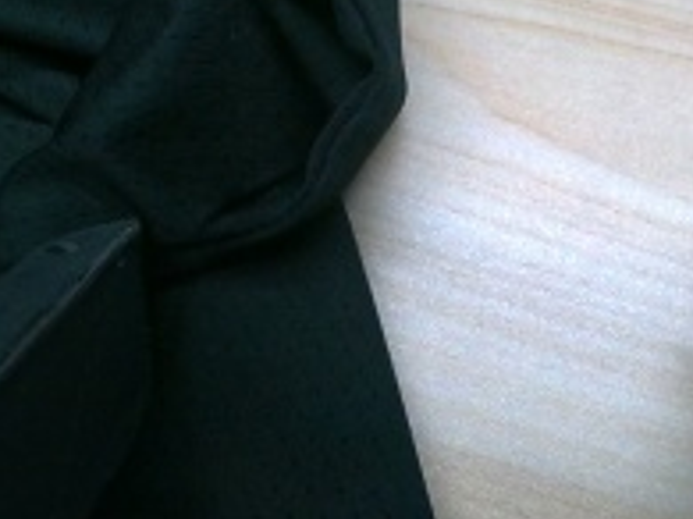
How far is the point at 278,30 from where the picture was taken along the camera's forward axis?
0.391ft

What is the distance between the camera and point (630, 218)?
119 millimetres

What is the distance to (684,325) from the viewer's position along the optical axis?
11.1 centimetres

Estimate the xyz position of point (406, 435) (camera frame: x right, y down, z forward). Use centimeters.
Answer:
(0.8, 2.2, 9.7)

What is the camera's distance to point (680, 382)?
0.352 ft

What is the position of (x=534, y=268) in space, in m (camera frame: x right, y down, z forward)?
(0.029, 0.001, 0.116)

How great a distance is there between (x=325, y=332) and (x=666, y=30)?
0.285 ft

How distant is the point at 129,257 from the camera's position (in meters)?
0.090

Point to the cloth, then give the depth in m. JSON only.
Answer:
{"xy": [190, 140], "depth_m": 0.106}

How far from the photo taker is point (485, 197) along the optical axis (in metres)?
0.121

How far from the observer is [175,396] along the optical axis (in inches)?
3.84

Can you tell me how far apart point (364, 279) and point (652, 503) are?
4.8 centimetres

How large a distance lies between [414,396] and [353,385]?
11 mm

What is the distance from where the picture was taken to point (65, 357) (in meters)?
0.075

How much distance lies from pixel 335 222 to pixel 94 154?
0.033 meters
